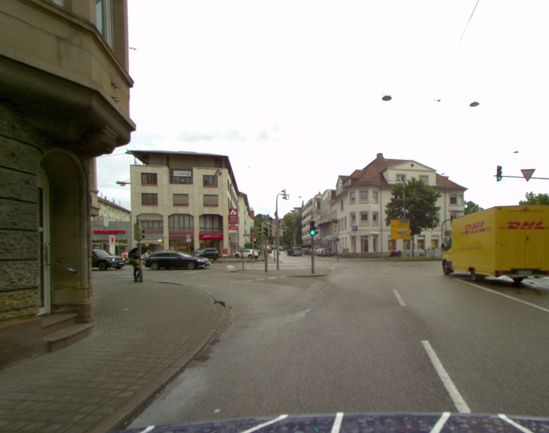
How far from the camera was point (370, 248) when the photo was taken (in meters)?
45.4

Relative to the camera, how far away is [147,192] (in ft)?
174

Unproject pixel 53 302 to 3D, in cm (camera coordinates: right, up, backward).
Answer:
(-365, -152, -618)

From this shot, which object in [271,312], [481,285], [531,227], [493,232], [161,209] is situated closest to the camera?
[271,312]

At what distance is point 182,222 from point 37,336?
48.6m

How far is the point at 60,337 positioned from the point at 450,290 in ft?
32.9

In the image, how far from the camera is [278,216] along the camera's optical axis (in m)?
21.8

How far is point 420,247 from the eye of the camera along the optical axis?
47107 millimetres

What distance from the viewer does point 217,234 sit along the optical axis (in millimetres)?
52023

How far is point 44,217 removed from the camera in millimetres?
6170

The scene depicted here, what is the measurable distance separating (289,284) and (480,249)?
316 inches

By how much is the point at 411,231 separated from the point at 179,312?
39191 millimetres

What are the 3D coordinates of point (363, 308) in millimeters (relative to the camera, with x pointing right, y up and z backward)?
(2352, -2386, -7740)

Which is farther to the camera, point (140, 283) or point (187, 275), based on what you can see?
point (187, 275)

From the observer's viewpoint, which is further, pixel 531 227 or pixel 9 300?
pixel 531 227

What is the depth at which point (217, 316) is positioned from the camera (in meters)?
8.00

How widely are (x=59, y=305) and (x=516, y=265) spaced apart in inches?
467

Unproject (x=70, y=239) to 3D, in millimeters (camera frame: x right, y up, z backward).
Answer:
(-3381, -456, -6321)

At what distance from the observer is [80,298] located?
625 cm

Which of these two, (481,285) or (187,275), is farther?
(187,275)

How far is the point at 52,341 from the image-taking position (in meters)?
5.63

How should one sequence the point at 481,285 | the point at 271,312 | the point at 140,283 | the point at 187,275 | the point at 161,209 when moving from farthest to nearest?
the point at 161,209 > the point at 187,275 > the point at 140,283 > the point at 481,285 > the point at 271,312

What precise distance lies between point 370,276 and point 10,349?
13655 millimetres
